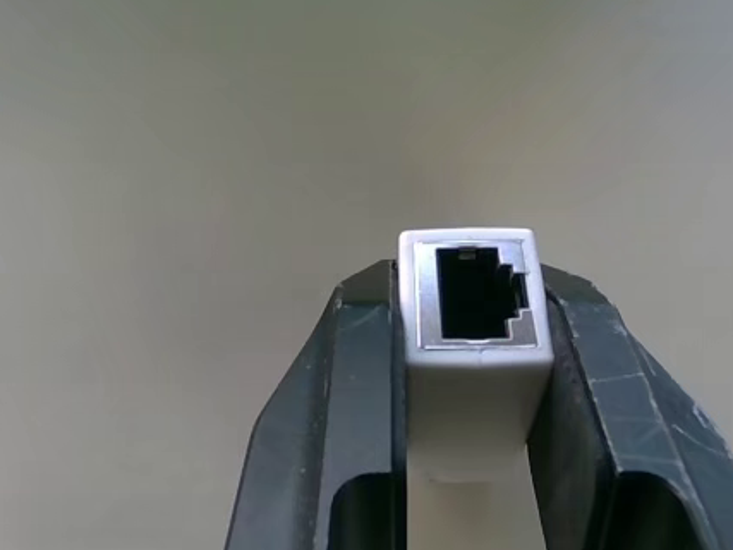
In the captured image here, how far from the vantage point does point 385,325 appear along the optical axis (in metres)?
0.074

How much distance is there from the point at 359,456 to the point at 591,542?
0.025 metres

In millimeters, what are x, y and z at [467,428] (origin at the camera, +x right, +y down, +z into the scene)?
(13, 20, 86)

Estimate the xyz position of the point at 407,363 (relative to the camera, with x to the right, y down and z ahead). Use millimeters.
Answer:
(5, 10, 76)

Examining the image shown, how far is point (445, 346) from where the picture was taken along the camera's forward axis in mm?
76

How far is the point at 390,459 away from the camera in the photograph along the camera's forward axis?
6.2 centimetres

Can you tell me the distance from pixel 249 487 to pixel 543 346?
35 millimetres

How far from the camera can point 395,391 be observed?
69 mm

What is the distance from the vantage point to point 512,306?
81mm

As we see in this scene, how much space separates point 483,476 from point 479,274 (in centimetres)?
3.2

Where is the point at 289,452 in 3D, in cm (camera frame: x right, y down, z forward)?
(-0.7, 1.7, 6.5)

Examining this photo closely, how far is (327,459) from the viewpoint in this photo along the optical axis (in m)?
0.063

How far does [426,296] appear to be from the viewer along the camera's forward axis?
7.9 centimetres

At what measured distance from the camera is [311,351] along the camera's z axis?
0.245 ft

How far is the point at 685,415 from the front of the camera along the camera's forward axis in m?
0.065

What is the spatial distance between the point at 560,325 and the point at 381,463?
0.094ft
